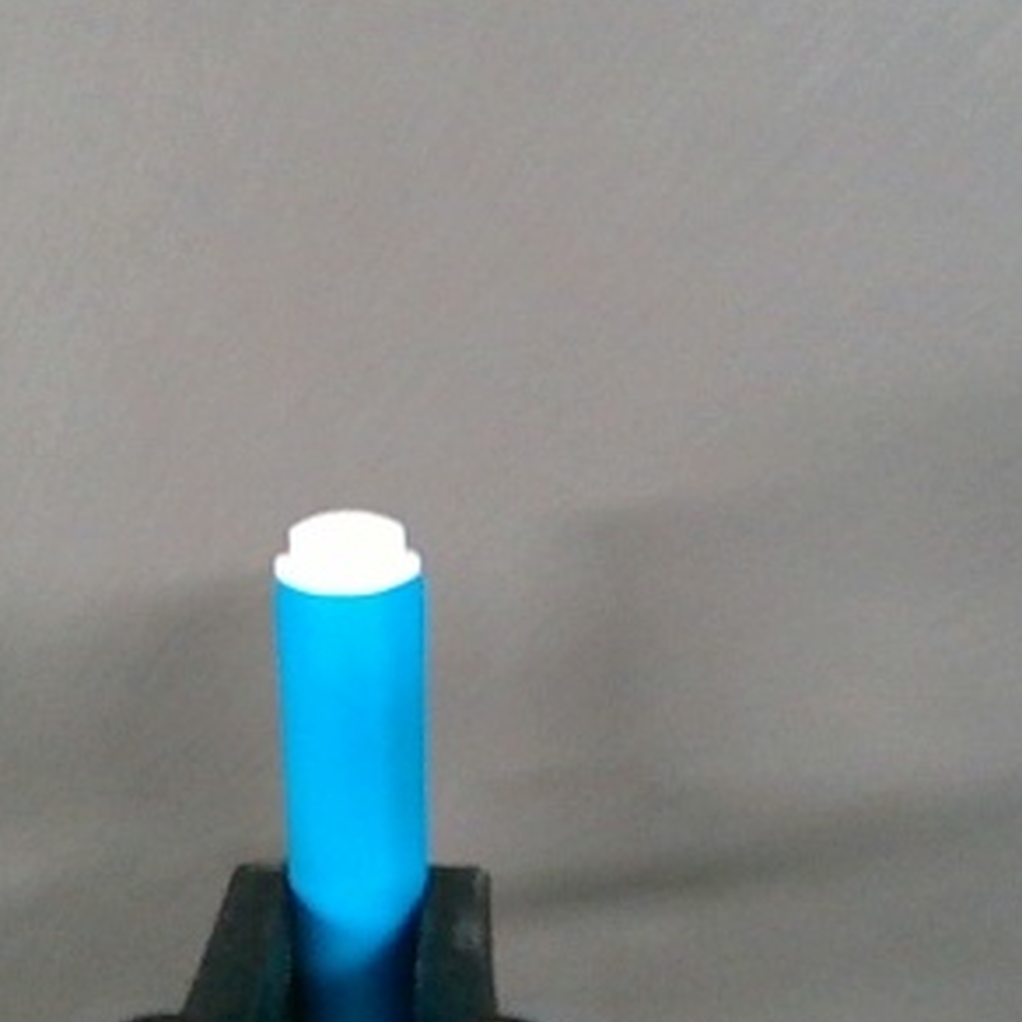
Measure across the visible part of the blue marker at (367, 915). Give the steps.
Real span ≈ 1.3 cm
Edge pixels: (295, 919), (414, 914)
Span in pixels = √((414 − 295)² + (919 − 914)²) = 119 px
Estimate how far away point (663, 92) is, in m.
0.194
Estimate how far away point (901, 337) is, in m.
0.198
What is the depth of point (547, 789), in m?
0.210
